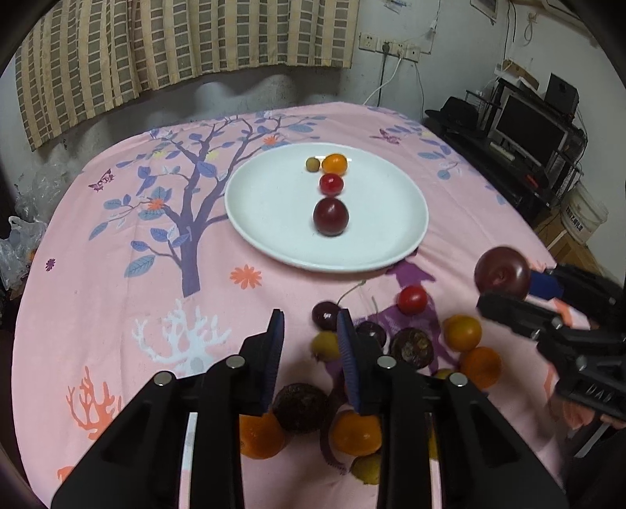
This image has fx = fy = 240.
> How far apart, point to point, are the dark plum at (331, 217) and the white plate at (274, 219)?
7.4 cm
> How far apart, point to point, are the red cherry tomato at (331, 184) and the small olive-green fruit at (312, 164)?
6.6 cm
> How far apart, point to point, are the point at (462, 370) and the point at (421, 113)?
132.6 cm
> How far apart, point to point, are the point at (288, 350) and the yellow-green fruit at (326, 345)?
3.6 cm
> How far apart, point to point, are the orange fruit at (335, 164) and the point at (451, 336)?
27.5 cm
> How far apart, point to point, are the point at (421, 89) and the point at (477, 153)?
45.2 cm
